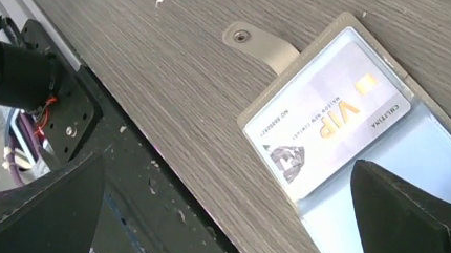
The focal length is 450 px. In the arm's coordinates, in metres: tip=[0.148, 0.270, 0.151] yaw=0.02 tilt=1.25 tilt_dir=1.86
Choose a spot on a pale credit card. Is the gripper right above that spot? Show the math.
Pale credit card: pixel (339, 104)
Where the gripper would land: (381, 198)
Gap right in the picture: about -0.016 m
Gap up in the picture: about 0.054 m
Picture right, in the arm's axes = (cos(yaw), sin(yaw)) = (cos(0.02), sin(0.02)) = (1.000, 0.020)
Picture up, in the arm's axes = (-sin(yaw), cos(yaw)) = (-0.020, 1.000)
Move = gap right * picture right + gap up * picture up = -0.016 * (1.000, 0.020) + 0.054 * (-0.020, 1.000) = (-0.017, 0.054) m
Target = tip + move = (0.148, 0.270) + (-0.017, 0.054) = (0.131, 0.324) m
Distance to move = sqrt((-0.017)^2 + 0.054^2) = 0.057 m
Lined up (within 0.02 m)? 0.057 >= 0.02, so no
